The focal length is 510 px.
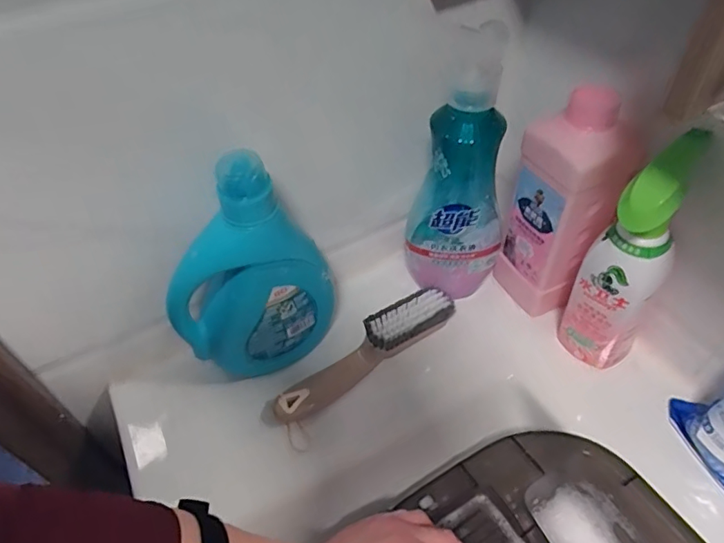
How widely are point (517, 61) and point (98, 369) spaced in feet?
1.77

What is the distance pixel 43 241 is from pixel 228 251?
0.15 meters

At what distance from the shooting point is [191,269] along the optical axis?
42.6 centimetres

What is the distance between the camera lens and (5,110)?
41.6cm

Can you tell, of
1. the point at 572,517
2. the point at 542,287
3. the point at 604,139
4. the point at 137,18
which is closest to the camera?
the point at 137,18

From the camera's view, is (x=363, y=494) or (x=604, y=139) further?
(x=363, y=494)

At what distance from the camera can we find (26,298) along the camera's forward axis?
0.44 m

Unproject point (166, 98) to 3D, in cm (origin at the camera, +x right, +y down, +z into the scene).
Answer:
(-18.6, -16.4, 48.7)

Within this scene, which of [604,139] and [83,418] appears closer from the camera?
[604,139]

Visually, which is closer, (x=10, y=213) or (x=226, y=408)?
(x=10, y=213)

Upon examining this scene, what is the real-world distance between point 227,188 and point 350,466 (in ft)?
0.93

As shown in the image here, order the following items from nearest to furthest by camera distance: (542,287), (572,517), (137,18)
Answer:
1. (137,18)
2. (572,517)
3. (542,287)

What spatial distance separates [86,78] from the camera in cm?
40.9

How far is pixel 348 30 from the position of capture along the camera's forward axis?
0.49 metres

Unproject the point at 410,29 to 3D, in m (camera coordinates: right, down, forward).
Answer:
(0.049, -0.244, 0.518)

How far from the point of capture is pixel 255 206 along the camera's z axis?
0.40 metres

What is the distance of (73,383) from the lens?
52.7 centimetres

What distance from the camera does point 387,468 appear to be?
1.616 ft

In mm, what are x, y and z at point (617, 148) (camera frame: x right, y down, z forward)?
(215, -103, 432)

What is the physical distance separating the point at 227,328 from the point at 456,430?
0.791 ft

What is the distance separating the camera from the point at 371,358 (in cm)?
53.6

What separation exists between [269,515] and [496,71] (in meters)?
0.43

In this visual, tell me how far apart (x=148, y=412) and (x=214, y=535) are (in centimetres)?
23.7
